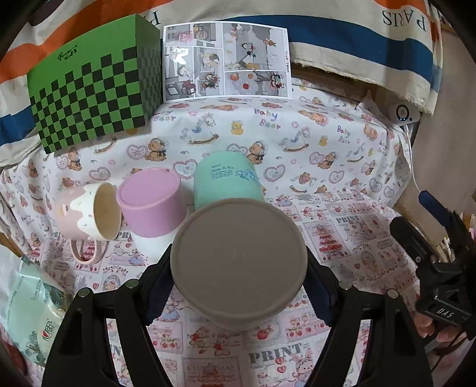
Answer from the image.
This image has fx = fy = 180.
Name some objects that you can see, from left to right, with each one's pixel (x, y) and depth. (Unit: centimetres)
pink cup: [151, 201]; 13.4 cm
comic print sheet: [204, 59]; 23.1 cm
mint green cup: [220, 175]; 20.2 cm

